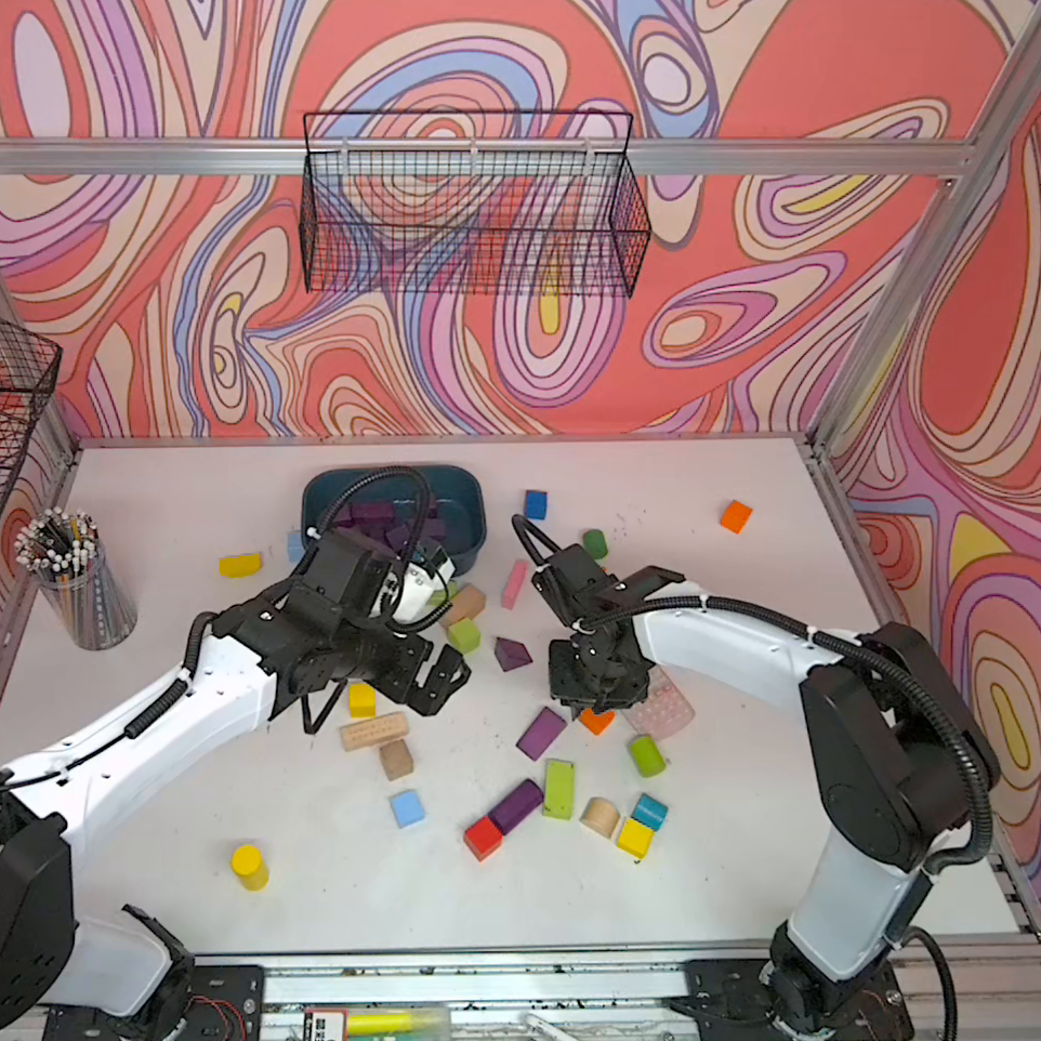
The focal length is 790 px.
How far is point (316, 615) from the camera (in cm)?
63.6
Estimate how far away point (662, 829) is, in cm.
84.6
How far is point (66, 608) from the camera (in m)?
0.94
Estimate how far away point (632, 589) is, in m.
0.71
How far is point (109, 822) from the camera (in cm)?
46.4
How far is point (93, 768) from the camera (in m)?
0.46
